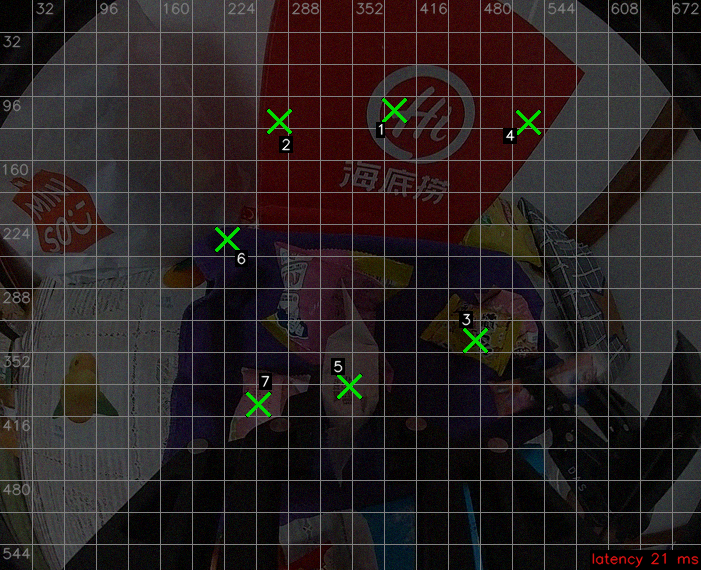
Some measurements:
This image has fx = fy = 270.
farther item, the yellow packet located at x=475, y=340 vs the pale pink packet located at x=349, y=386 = The yellow packet.
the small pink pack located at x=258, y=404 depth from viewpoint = 15.2 cm.
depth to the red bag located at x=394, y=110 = 14.8 cm.
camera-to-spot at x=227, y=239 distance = 19.7 cm.
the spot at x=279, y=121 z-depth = 14.6 cm.
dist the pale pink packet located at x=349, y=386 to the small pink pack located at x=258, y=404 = 8.9 cm.
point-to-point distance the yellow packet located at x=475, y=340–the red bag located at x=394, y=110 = 19.3 cm.
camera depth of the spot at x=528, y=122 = 14.3 cm.
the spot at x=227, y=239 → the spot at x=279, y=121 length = 10.0 cm.
